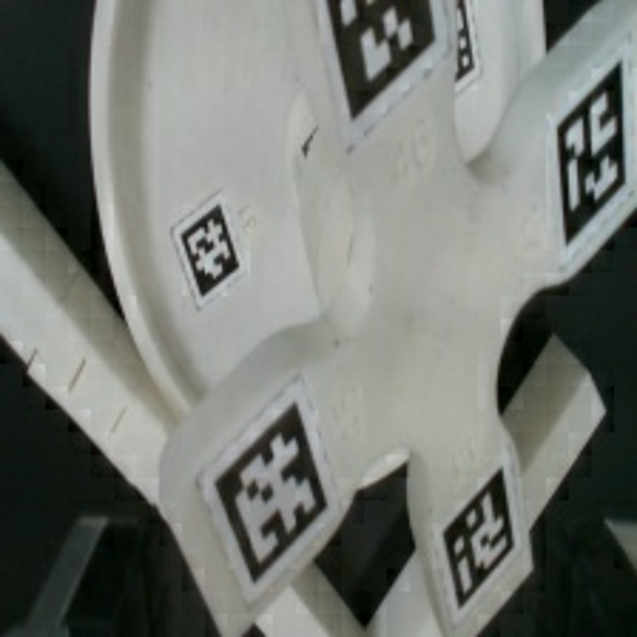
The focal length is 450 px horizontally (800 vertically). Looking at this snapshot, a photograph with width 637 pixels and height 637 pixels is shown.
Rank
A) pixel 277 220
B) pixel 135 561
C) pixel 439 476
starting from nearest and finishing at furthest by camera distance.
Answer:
pixel 135 561 < pixel 439 476 < pixel 277 220

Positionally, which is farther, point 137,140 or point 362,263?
point 137,140

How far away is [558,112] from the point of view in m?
0.103

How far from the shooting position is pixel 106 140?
7.24 inches

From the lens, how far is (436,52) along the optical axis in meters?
0.089

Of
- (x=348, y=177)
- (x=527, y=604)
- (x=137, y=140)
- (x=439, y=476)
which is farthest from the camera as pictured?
(x=527, y=604)

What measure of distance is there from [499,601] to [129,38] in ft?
0.582

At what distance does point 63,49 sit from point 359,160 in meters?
0.161

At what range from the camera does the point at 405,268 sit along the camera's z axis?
0.098 metres

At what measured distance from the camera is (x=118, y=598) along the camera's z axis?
66 millimetres

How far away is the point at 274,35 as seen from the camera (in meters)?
0.200

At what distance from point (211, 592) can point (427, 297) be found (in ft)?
0.197

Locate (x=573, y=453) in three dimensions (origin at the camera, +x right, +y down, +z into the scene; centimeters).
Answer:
(13.4, 4.2, 24.2)

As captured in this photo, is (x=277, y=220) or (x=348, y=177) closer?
(x=348, y=177)

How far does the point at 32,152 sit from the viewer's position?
0.195m

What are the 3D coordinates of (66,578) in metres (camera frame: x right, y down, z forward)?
(-0.039, 0.023, 0.068)

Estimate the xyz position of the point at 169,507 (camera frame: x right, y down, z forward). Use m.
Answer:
(-0.031, 0.022, 0.091)

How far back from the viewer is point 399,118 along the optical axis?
0.089m

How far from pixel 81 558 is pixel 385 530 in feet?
0.720

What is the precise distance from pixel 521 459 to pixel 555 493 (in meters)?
0.063

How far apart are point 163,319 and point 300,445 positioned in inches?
5.16

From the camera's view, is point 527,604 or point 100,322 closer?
point 100,322

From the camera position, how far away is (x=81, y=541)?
7.3cm
